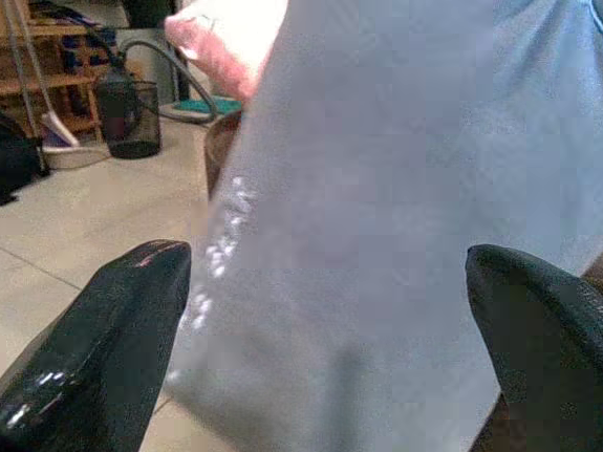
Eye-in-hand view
The camera's distance to the spot at column 243, row 236 comes out to 23.1 centimeters.
Of the spot at column 231, row 354 and the spot at column 83, row 332, the lower depth value goes to the spot at column 83, row 332.
Measured from the camera, the closer of the spot at column 559, row 61 and the spot at column 178, row 389 is the spot at column 559, row 61.
Measured from the camera, the spot at column 293, row 188 is 21.9 centimeters away.
The distance separating the spot at column 293, row 188 and the spot at column 178, row 389 is roughly 13.7 centimeters.
